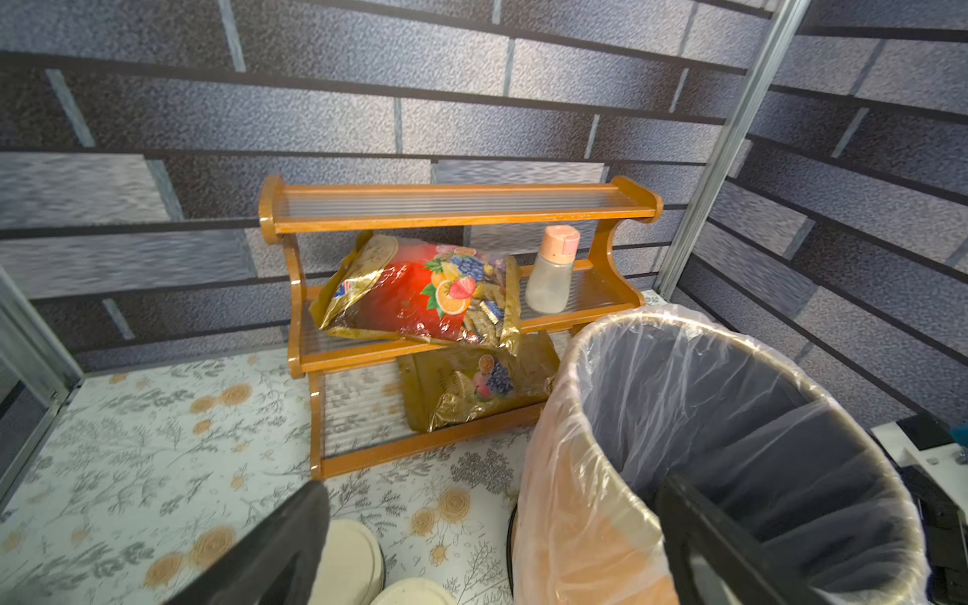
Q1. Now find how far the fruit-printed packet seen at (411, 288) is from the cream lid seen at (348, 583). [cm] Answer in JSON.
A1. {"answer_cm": 26.4}

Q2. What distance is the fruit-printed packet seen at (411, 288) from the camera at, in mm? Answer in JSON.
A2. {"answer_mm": 410}

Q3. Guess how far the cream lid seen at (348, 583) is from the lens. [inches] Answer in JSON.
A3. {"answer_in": 10.5}

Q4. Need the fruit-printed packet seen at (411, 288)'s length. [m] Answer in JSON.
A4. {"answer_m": 0.237}

